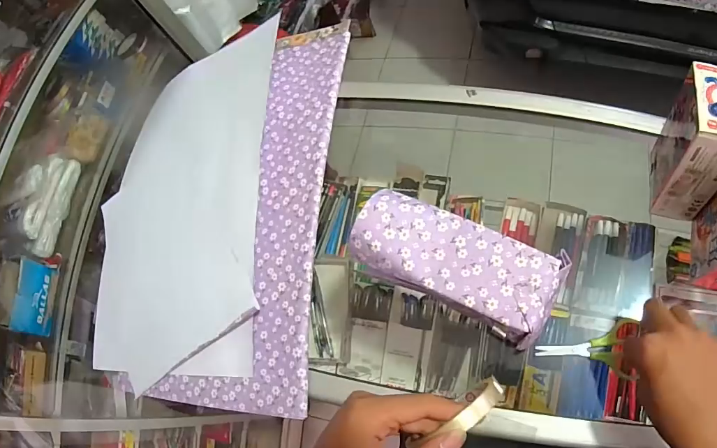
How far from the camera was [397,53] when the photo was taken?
1887mm

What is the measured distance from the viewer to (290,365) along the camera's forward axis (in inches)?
16.57

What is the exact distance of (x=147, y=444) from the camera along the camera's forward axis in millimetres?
966

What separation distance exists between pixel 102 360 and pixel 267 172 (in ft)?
1.19

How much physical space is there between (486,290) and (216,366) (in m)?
0.32

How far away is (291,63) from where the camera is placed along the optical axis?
1.930ft

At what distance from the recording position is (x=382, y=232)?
369mm

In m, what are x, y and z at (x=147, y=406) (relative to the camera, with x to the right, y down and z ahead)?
(-0.558, 0.413, 0.914)

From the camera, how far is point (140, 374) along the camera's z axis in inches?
19.40

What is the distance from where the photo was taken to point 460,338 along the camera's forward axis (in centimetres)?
58.5

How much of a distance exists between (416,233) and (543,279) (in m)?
0.11

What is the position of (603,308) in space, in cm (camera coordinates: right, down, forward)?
(33.8, 11.4, 51.7)

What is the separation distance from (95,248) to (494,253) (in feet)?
2.98

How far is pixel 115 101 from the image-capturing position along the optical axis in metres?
0.73

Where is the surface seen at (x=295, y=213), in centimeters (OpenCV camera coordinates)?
(-7.1, -1.2, 48.5)

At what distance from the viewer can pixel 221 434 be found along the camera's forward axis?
109.2 cm

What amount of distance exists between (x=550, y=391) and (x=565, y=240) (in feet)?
0.75
